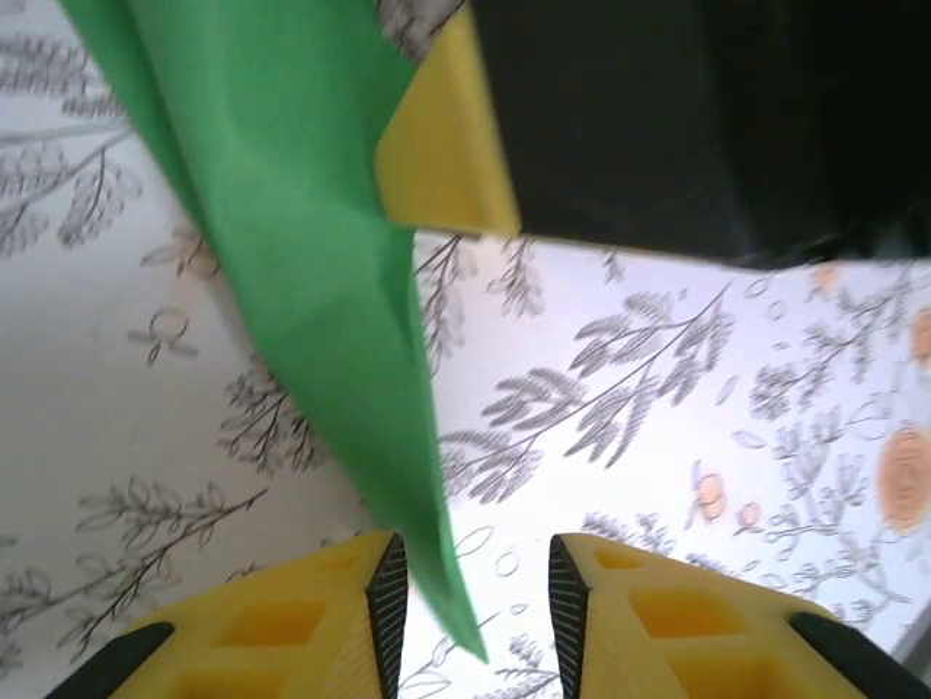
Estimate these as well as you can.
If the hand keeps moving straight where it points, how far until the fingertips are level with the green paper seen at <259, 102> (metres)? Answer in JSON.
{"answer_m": 0.039}
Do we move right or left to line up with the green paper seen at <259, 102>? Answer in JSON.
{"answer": "left"}
